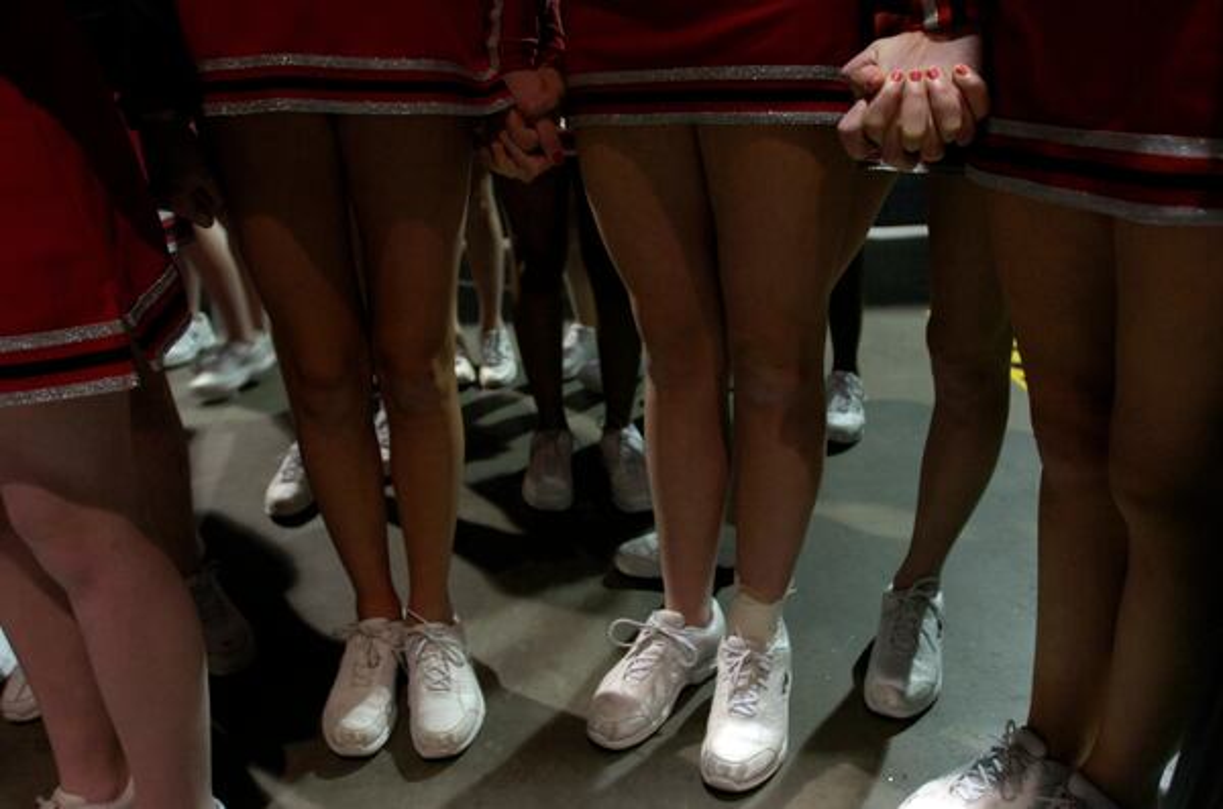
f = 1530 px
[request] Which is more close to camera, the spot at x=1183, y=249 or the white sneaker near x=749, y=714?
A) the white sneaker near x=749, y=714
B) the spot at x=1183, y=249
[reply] B) the spot at x=1183, y=249
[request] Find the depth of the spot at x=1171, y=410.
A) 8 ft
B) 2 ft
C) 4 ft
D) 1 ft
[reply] C) 4 ft
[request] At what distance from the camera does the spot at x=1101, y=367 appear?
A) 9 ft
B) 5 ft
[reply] B) 5 ft
